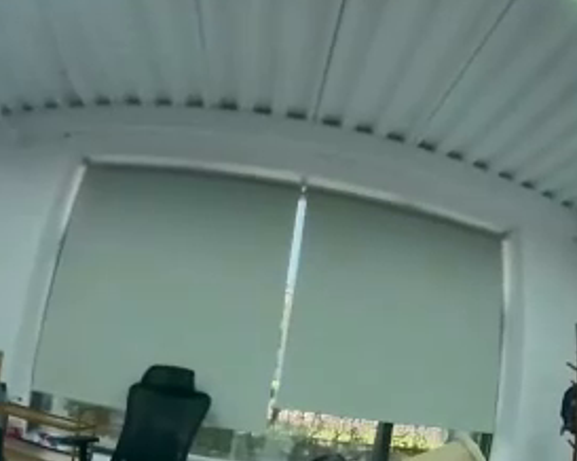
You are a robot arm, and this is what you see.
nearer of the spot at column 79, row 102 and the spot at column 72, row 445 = The spot at column 72, row 445.
